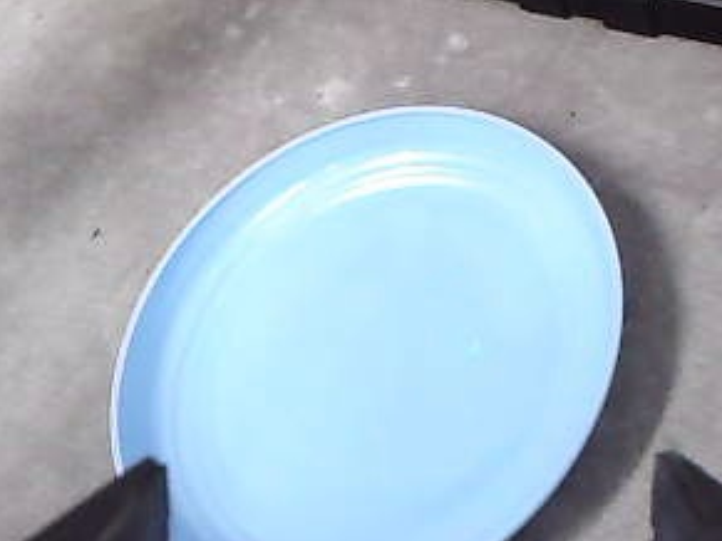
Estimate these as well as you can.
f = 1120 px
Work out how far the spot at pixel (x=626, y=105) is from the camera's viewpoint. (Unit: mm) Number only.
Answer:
432
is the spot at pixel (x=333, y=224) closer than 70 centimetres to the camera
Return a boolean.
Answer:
True
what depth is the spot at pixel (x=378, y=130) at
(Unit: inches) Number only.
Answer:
17.7
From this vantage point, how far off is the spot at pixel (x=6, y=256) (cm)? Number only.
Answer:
54.1
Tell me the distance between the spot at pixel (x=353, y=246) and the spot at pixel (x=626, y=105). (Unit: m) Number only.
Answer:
0.121
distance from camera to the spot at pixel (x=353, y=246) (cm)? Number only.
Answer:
44.4
